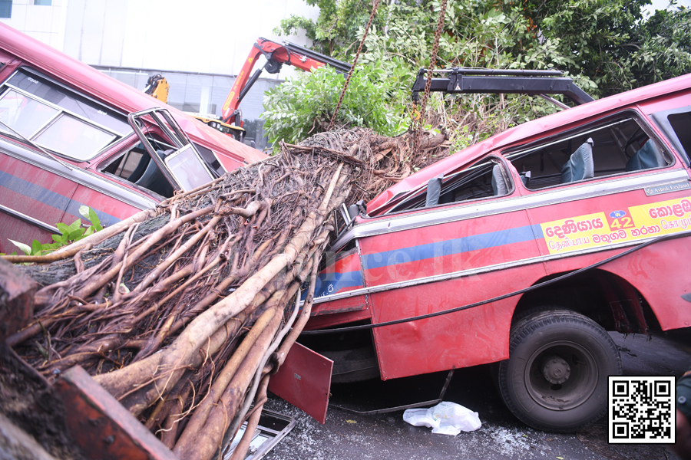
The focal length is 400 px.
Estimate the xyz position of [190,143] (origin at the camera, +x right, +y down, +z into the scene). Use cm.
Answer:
(-177, -99, 462)

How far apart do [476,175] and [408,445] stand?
2352 millimetres

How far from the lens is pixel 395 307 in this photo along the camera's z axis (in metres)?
3.03

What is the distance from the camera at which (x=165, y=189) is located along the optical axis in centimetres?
462

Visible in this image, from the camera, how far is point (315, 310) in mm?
3154

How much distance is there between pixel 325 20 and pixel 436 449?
15.5m

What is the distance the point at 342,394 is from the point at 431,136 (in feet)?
13.9

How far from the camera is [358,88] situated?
19.7ft

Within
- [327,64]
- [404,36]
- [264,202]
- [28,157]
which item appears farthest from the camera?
[404,36]

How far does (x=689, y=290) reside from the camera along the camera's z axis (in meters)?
2.82

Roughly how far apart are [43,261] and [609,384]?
3617mm

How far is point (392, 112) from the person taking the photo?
6.81 m

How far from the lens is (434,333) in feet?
9.77

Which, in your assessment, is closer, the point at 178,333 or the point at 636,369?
the point at 178,333

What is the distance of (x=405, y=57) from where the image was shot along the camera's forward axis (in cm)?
983

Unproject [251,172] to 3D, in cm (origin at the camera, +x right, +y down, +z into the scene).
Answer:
(-81, -50, 348)

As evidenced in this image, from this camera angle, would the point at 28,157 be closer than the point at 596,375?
No

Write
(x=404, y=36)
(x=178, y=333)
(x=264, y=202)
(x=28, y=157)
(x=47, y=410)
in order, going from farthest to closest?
1. (x=404, y=36)
2. (x=28, y=157)
3. (x=264, y=202)
4. (x=178, y=333)
5. (x=47, y=410)

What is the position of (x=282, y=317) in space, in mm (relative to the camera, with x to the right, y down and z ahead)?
(-384, 535, 2480)

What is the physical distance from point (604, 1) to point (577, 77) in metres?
1.86

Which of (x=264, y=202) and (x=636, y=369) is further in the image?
(x=636, y=369)

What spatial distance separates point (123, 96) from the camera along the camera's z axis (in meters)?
4.49

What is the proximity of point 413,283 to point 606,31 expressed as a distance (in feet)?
32.8
